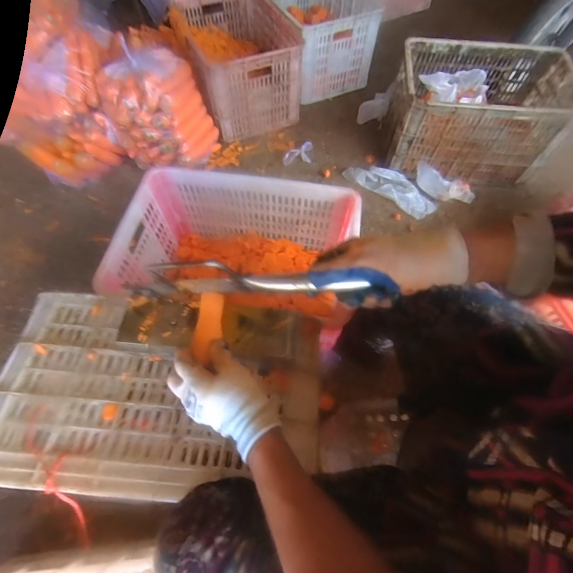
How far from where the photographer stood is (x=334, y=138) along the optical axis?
1.40m

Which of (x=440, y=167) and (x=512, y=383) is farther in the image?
(x=440, y=167)

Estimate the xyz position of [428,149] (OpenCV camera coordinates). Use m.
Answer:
(0.514, -0.496, 1.161)

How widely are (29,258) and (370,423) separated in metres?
1.15

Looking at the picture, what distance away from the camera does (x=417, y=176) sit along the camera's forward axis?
48.52 inches

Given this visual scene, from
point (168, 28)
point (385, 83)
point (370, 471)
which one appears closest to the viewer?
point (370, 471)

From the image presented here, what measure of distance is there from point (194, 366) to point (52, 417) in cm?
27.8

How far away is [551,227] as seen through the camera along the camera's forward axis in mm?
289

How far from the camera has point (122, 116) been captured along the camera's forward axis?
102.5cm

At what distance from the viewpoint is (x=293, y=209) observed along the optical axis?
88.7 cm

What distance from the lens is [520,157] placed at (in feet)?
3.73

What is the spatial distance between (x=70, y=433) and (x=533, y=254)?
0.61 meters

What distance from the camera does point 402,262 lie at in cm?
29.9

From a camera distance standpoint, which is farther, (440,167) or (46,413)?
(440,167)

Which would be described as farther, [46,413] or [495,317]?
[46,413]

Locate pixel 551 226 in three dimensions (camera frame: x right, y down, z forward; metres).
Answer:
(0.240, -0.054, 0.289)

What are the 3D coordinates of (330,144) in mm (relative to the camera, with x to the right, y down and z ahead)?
(188, -612, 1383)

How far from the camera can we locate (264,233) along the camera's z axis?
99.5 centimetres

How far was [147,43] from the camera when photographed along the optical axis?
3.913 ft

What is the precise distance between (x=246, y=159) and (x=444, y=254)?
1126mm

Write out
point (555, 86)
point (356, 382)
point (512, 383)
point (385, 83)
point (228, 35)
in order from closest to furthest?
point (512, 383)
point (356, 382)
point (555, 86)
point (228, 35)
point (385, 83)

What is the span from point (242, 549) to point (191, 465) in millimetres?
193

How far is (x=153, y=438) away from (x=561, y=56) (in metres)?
1.68
